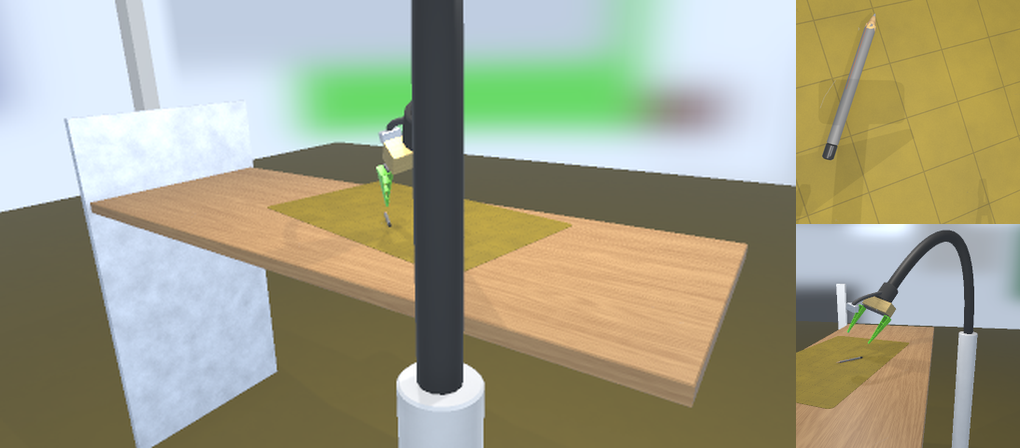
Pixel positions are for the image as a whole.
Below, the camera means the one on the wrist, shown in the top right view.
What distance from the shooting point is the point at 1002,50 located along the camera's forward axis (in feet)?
0.624

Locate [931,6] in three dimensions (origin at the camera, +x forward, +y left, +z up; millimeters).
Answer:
(181, -18, 77)

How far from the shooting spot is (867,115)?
0.557ft

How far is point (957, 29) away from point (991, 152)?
0.314ft

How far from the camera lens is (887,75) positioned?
0.568 ft

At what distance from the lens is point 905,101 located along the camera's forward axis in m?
0.175

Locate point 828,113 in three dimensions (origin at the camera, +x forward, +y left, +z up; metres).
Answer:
(0.165, 0.052, -0.001)

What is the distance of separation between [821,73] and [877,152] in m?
0.064

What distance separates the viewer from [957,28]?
184 millimetres

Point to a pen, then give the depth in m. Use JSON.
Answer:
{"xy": [849, 89], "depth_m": 0.161}

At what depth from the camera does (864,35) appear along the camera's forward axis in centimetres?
16.5

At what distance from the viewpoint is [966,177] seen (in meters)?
0.181

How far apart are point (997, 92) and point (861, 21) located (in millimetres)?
112

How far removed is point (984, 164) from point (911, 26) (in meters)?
0.115

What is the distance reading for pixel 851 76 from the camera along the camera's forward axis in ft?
0.531
